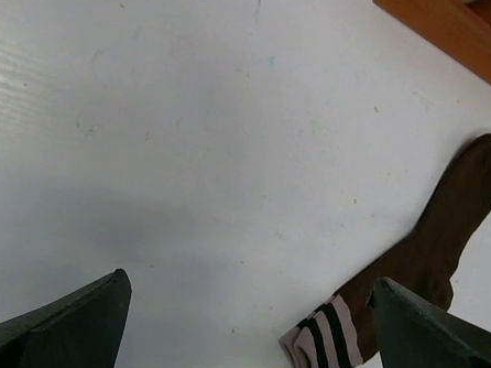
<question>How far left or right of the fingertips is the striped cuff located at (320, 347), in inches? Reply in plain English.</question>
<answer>Approximately 1.9 in right.</answer>
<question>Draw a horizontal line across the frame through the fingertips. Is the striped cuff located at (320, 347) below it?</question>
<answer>Yes.</answer>
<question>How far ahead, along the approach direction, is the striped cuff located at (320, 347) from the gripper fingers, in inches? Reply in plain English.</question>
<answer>About 2.9 in along the axis.</answer>
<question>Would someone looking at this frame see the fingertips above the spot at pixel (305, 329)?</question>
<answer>Yes.</answer>
